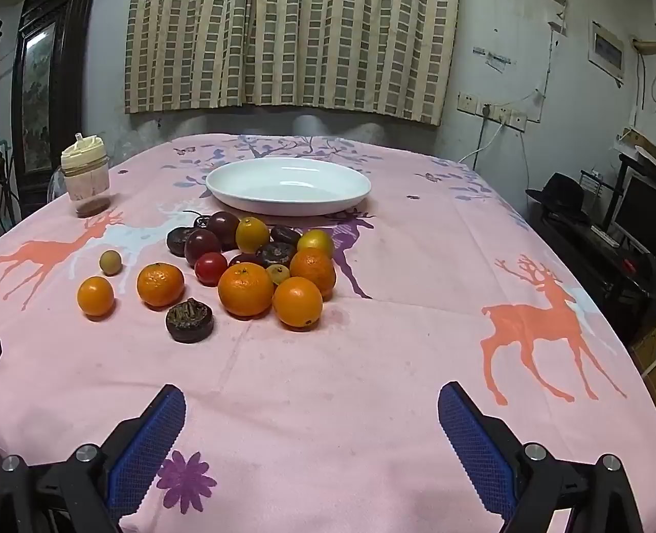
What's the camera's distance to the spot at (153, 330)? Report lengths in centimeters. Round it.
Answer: 22 centimeters
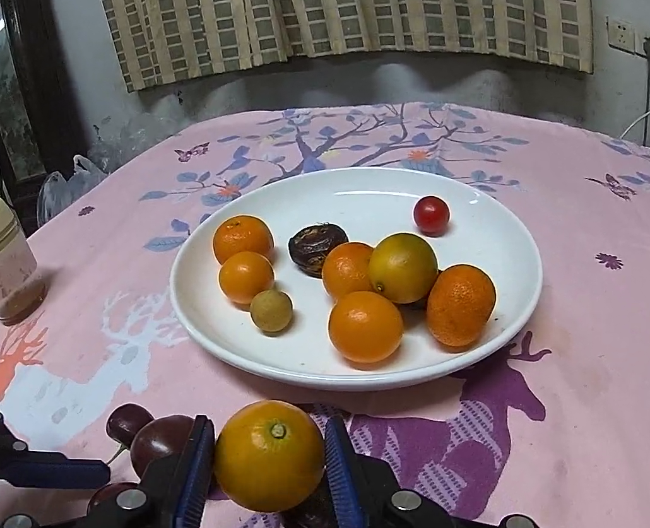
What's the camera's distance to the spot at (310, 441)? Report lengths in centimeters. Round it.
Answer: 10 centimeters
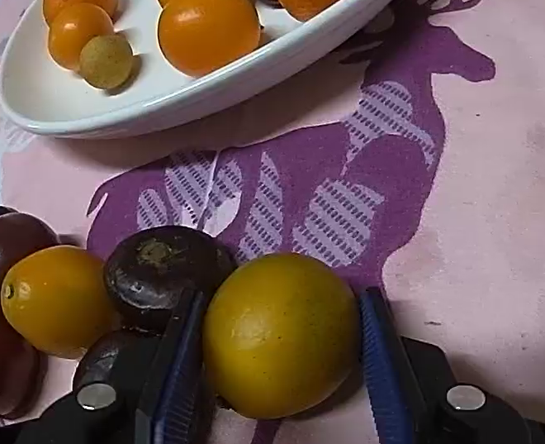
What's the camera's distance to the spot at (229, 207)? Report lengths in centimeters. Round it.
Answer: 17 centimeters
